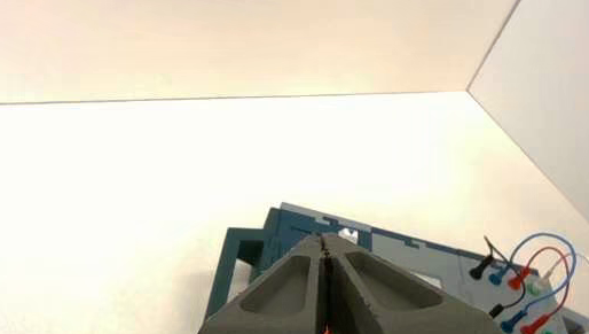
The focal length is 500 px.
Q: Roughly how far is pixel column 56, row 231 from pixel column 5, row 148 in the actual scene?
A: 0.137 meters.
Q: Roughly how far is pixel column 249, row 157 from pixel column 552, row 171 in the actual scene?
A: 0.521 meters.
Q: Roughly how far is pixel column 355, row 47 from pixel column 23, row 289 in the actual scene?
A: 0.569 meters.
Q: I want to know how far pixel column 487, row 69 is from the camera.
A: 0.942 meters.
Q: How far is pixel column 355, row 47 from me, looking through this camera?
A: 0.788 meters.
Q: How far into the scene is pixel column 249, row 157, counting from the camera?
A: 0.677 meters.
